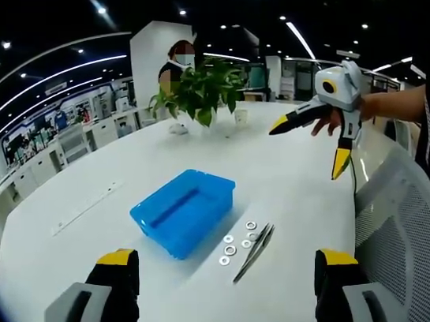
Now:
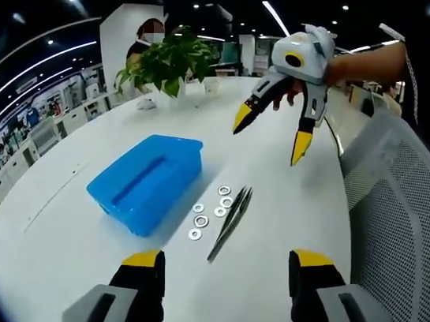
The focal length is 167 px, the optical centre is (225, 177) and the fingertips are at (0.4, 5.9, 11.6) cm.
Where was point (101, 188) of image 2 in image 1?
[142, 213]
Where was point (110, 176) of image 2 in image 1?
[150, 203]
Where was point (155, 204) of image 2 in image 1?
[194, 234]
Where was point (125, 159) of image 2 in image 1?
[164, 190]
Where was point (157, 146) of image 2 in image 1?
[193, 180]
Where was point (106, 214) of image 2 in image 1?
[145, 235]
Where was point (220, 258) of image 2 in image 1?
[244, 280]
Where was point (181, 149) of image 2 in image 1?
[216, 187]
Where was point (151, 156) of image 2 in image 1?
[187, 188]
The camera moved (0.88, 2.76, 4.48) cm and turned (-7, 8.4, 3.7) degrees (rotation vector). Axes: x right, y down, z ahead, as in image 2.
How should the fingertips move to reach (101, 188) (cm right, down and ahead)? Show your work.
In image 1: (142, 213)
Lens distortion: too large to triangulate
Estimated depth ≈ 20.8 cm
Right of the camera ≈ -19.4 cm
Down from the camera ≈ 1.7 cm
Offset = (right, down, depth) − fingertips = (-19.4, 1.7, 20.8) − (0.4, 5.9, 11.6) = (-19.8, -4.2, 9.2) cm
Is that point where the fingertips would close? no
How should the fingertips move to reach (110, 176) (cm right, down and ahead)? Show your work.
In image 1: (150, 203)
Lens distortion: too large to triangulate
Estimated depth ≈ 22.2 cm
Right of the camera ≈ -18.6 cm
Down from the camera ≈ -0.2 cm
Offset = (right, down, depth) − fingertips = (-18.6, -0.2, 22.2) − (0.4, 5.9, 11.6) = (-19.0, -6.1, 10.6) cm
Is that point where the fingertips would close? no
